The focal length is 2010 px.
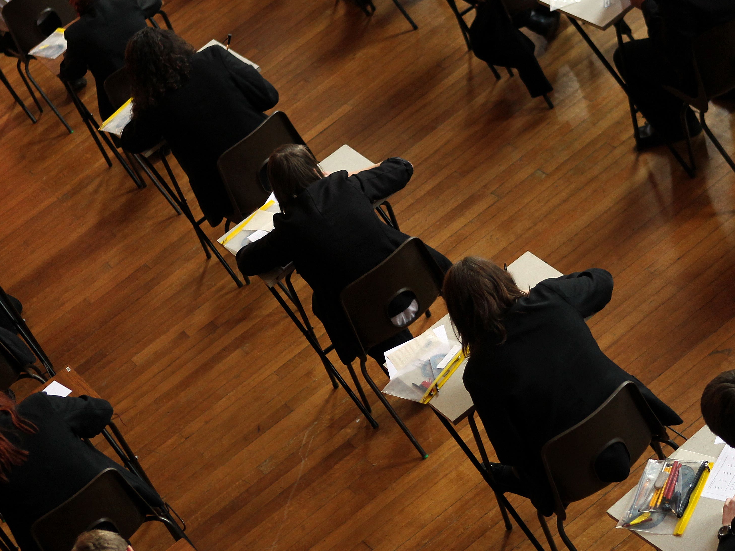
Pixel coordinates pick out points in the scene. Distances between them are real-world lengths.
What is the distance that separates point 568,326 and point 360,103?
565 centimetres

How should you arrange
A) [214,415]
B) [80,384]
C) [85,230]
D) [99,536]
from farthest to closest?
1. [85,230]
2. [214,415]
3. [80,384]
4. [99,536]

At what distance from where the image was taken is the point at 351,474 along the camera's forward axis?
837 centimetres

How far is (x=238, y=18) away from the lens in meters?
13.1

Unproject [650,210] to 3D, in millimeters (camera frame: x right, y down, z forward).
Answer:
(1276, -291, 9044)

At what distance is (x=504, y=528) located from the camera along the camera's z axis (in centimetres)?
755

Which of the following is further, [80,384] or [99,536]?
[80,384]

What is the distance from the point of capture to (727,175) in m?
9.04

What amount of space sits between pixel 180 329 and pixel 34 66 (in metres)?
4.49

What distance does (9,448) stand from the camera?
686cm

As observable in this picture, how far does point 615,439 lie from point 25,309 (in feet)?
18.7

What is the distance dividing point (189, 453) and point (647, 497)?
12.6ft

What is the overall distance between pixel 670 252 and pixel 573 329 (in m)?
2.88

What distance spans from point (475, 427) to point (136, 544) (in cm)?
260

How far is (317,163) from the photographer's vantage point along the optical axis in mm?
7659

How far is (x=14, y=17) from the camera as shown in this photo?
38.0ft

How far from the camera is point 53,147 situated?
12.7m

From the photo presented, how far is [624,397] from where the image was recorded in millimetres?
5835

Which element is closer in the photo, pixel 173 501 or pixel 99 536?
pixel 99 536

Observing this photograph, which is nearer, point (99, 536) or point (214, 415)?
point (99, 536)

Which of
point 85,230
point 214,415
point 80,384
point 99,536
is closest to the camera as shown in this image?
point 99,536

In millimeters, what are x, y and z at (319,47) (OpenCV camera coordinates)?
(-294, -1397, 12275)

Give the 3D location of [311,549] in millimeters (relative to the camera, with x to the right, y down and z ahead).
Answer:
(-224, 1096, 8008)
